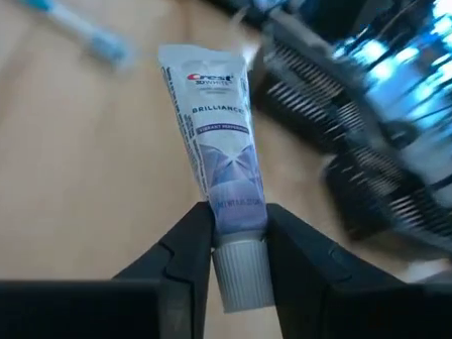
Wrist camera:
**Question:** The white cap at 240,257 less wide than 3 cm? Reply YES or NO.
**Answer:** YES

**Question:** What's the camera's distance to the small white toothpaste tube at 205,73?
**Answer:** It's 12.1 cm away.

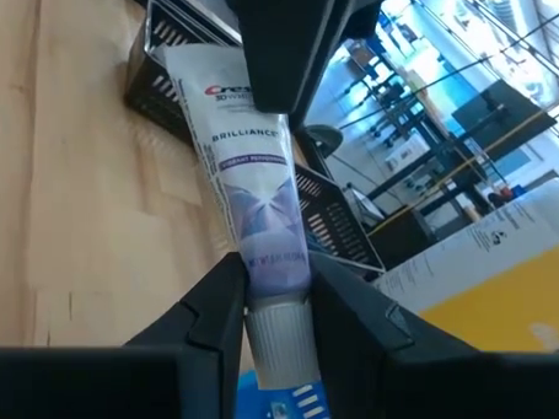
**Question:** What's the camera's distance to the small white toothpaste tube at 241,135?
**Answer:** It's 10.6 cm away.

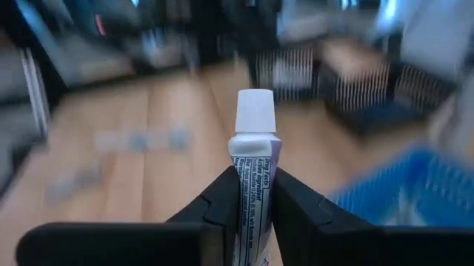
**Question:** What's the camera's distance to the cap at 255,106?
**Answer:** It's 10.0 cm away.

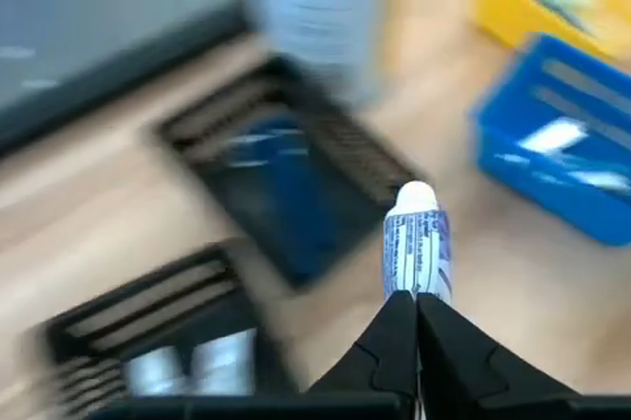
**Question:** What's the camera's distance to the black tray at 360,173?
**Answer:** It's 31.0 cm away.

